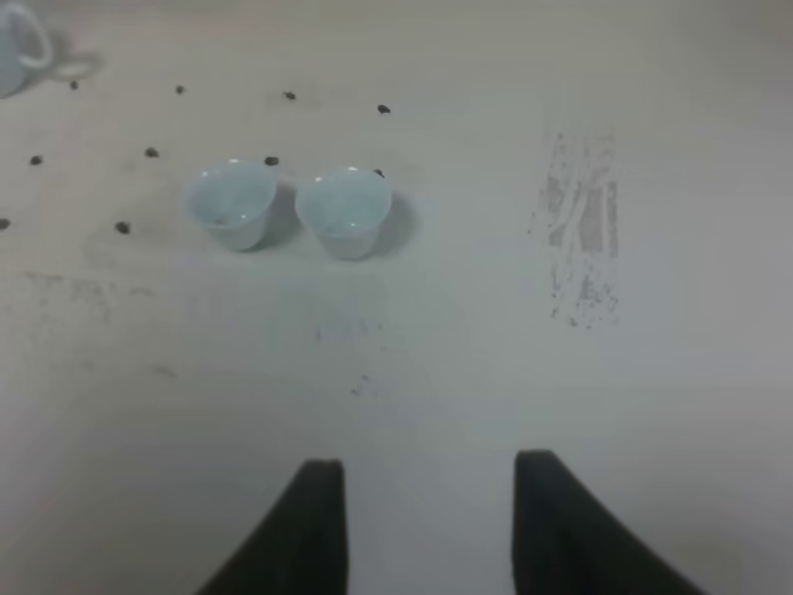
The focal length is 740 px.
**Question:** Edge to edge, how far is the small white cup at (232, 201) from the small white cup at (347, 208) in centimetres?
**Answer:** 1.4

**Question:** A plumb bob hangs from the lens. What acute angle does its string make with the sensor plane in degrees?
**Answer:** 52

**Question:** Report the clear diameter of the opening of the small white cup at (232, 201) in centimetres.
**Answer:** 4.6

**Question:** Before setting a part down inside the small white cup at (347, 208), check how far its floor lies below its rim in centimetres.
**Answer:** 3.1

